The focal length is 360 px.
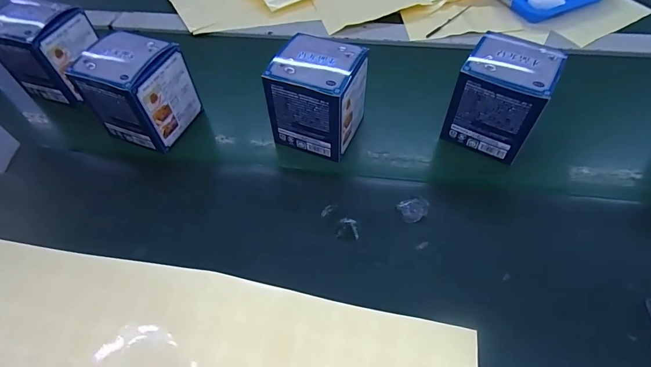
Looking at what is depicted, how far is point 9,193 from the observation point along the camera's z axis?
414mm

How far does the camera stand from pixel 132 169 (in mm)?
424

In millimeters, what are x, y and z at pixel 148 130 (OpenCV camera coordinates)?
(-188, -56, 383)

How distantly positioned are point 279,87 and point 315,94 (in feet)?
0.125

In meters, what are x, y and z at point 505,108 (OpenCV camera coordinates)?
(0.172, -0.071, 0.344)

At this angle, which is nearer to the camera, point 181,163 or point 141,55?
point 141,55

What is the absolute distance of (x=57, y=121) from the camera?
508 millimetres

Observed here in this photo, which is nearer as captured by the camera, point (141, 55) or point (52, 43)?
point (141, 55)

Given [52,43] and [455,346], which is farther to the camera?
[52,43]

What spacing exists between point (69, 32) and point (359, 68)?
0.355 metres

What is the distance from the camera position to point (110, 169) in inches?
16.54

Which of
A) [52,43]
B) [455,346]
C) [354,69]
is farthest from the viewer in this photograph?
[52,43]

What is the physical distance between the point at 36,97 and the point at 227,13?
293 millimetres

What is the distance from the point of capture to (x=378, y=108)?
1.924ft

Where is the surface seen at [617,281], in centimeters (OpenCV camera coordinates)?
(24.9, 8.3, 30.7)

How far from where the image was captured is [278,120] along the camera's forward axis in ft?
1.258

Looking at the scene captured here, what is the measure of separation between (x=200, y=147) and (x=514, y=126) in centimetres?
34.3

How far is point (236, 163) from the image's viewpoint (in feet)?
1.407

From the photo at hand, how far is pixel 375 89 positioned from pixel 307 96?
258mm

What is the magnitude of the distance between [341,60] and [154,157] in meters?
0.243

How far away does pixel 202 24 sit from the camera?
564mm

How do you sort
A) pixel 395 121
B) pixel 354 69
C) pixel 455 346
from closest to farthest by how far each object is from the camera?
pixel 455 346 → pixel 354 69 → pixel 395 121

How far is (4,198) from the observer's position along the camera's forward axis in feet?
1.363
